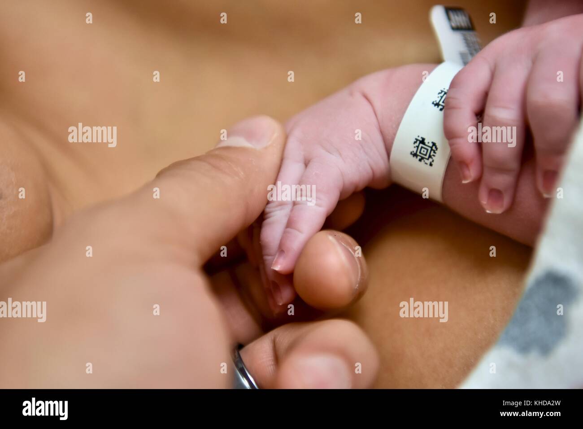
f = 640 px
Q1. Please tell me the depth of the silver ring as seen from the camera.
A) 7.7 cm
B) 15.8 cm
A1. B

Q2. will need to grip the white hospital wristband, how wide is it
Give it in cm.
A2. 1.5 cm.

